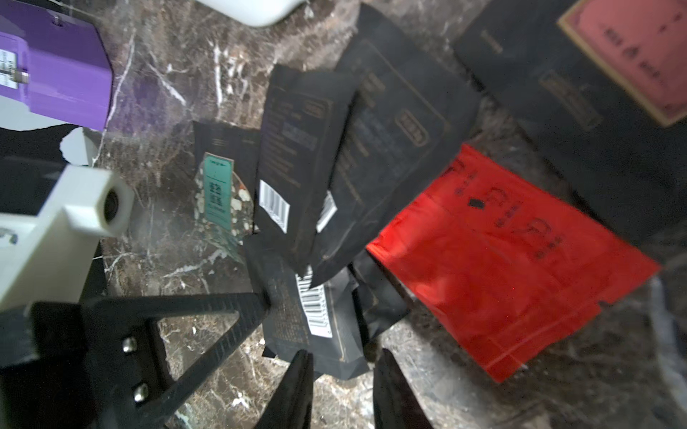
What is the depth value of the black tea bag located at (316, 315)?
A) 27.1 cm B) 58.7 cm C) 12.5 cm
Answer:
C
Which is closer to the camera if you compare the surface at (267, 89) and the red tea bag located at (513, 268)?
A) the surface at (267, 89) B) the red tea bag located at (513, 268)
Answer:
B
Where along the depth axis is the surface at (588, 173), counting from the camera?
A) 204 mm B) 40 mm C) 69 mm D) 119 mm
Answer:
C
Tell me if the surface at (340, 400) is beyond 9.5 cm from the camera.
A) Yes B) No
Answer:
A
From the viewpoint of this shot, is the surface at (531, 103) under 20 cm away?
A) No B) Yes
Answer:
B
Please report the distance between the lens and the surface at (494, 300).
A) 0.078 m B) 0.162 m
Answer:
A
